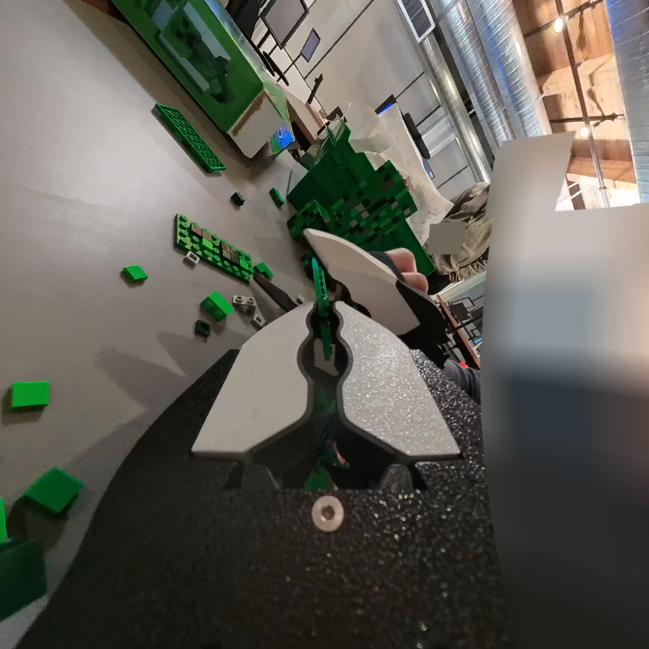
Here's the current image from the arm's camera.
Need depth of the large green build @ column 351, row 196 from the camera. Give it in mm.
About 319 millimetres.
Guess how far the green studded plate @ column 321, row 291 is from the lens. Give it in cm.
About 13.5 centimetres.
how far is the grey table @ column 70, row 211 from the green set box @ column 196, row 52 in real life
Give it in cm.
About 30.0 centimetres.
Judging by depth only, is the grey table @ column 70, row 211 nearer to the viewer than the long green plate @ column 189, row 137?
Yes.
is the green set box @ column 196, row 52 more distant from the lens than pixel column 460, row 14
No.
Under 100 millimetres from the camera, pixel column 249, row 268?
No.
